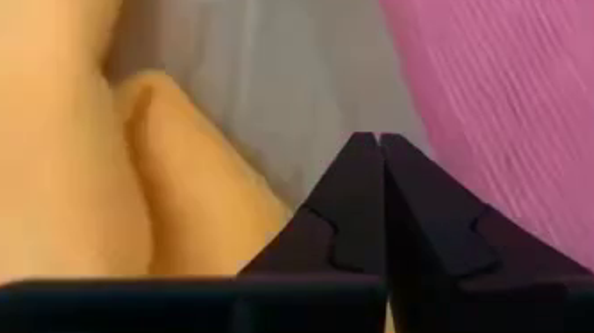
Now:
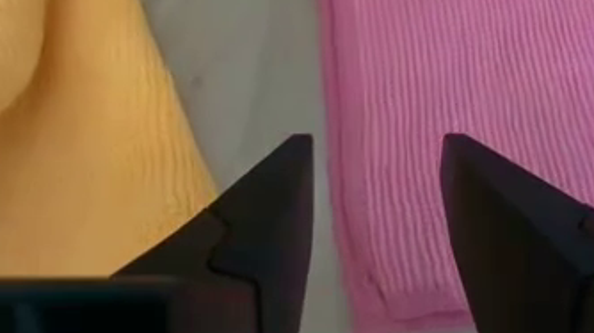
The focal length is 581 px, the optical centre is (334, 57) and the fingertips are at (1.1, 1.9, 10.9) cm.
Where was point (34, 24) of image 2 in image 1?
[134, 194]
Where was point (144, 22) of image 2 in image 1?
[226, 144]
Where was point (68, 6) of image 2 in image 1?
[155, 163]
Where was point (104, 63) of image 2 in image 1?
[205, 204]
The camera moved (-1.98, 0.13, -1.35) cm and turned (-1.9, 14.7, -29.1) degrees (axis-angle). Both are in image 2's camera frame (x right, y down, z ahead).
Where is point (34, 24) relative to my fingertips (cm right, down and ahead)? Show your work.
In image 1: (134, 194)
Lens distortion: small
With the camera's turn undone = (134, 194) rotated by (1.9, -14.7, 29.1) degrees = (-91, 22)
Disparity in x = -91 - 34 = -125 px
Pixels from centre = -91 - 334 = -425 px
Depth = (focal length * move right - pixels from centre * move ahead) / disparity = (581 * (-1.98) - (-425) * (-1.35)) / (-125) = (-1150.38 - 573.75) / (-125) = -1724.13 / (-125) = 13.8 cm
Right of the camera = (x - centre x) * depth / focal length = (34 - 334) * 13.8 / 581 = -7.1 cm
Down from the camera = (y - centre y) * depth / focal length = (24 - 57) * 13.8 / 581 = -0.8 cm
From the fingertips = (right, down, depth) - fingertips = (-7.1, -0.8, 13.8) - (1.1, 1.9, 10.9) = (-8.2, -2.7, 2.9) cm
Between the fingers? no
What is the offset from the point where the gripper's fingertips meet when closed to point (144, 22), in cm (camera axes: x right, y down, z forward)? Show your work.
In image 1: (226, 144)
Lens distortion: small
With the camera's turn undone = (226, 144) rotated by (1.9, -14.7, 29.1) degrees = (40, 24)
Disparity in x = 40 - 144 = -104 px
Pixels from centre = 40 - 334 = -294 px
Depth = (focal length * move right - pixels from centre * move ahead) / disparity = (581 * (-1.98) - (-294) * (-1.35)) / (-104) = (-1150.38 - 396.9) / (-104) = -1547.28 / (-104) = 14.9 cm
Right of the camera = (x - centre x) * depth / focal length = (144 - 334) * 14.9 / 581 = -4.9 cm
Down from the camera = (y - centre y) * depth / focal length = (22 - 57) * 14.9 / 581 = -0.9 cm
From the fingertips = (right, down, depth) - fingertips = (-4.9, -0.9, 14.9) - (1.1, 1.9, 10.9) = (-6.0, -2.8, 4.0) cm
Between the fingers? no
